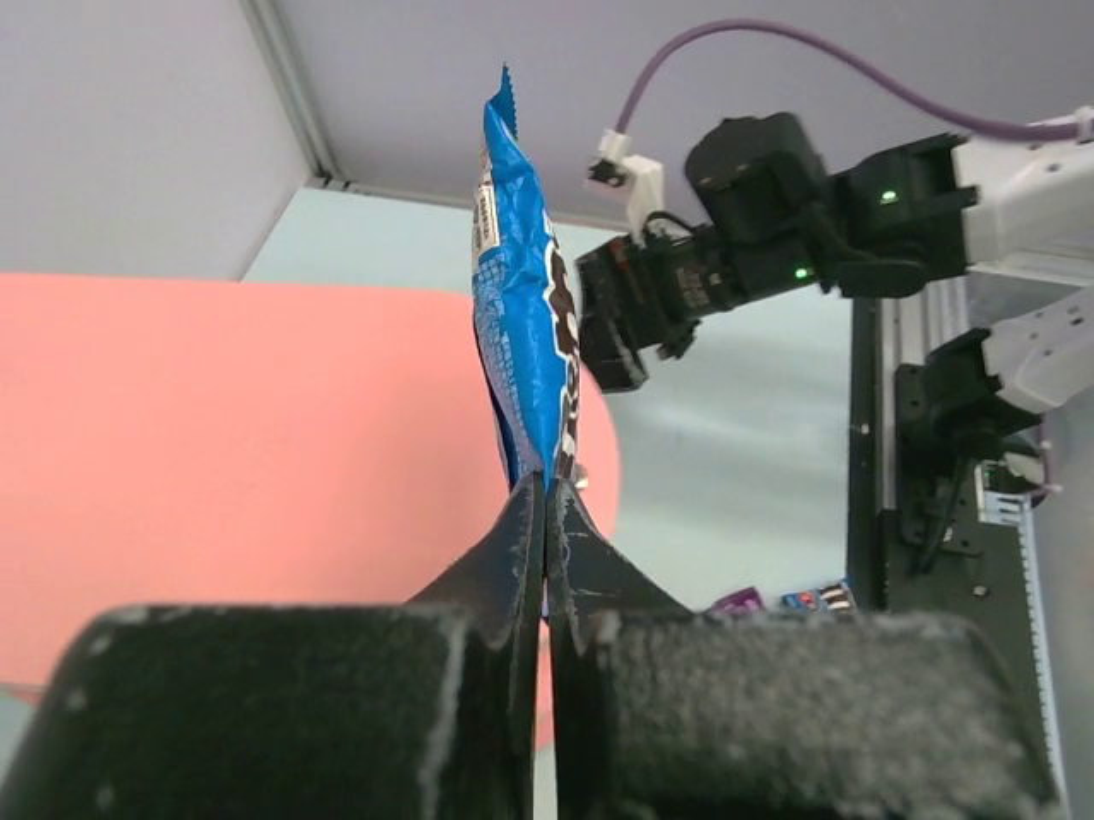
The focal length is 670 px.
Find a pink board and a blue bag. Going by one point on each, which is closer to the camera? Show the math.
Pink board: pixel (217, 443), depth ≈ 26.5 cm
Blue bag: pixel (525, 320), depth ≈ 15.0 cm
Compare the depths: 15.0 < 26.5
Closer: blue bag
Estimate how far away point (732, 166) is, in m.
0.391
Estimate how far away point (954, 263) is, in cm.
40.2
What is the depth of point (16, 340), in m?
0.297
